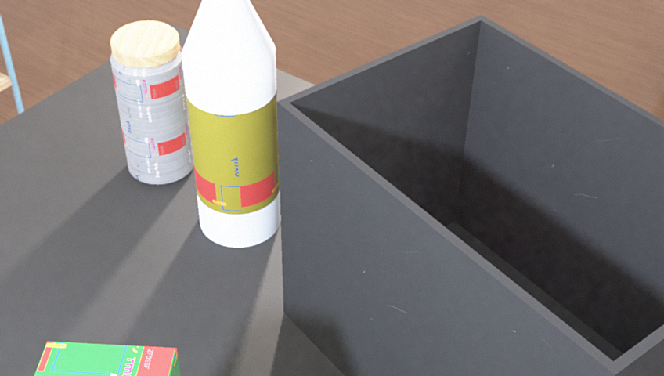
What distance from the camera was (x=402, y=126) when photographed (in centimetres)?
75.8

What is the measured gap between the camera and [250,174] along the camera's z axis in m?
0.812

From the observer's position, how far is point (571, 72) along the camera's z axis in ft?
2.276

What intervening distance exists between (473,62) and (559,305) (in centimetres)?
22.2

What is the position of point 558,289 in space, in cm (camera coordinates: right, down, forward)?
(19.4, 8.7, 80.5)

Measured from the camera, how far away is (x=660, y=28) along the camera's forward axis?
2641mm

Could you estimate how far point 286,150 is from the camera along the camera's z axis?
0.679 m

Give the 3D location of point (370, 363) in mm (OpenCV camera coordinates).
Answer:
(29, 131, 707)

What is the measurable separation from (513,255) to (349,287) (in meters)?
0.213

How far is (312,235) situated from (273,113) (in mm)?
141

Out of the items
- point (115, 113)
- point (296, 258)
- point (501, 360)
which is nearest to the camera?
point (501, 360)

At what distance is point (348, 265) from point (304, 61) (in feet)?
6.115

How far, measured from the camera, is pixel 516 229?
0.819 metres

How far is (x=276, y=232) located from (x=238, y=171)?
0.097 meters

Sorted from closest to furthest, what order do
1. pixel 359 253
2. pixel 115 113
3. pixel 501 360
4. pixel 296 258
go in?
pixel 501 360
pixel 359 253
pixel 296 258
pixel 115 113

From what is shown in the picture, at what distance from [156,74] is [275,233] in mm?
182

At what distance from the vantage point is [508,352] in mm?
553

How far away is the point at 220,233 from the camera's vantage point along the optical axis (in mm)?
858

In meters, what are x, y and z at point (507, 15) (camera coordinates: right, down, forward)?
(0.501, -0.492, 2.687)

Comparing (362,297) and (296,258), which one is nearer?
(362,297)

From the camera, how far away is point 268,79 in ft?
2.520

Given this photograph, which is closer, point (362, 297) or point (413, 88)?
point (362, 297)
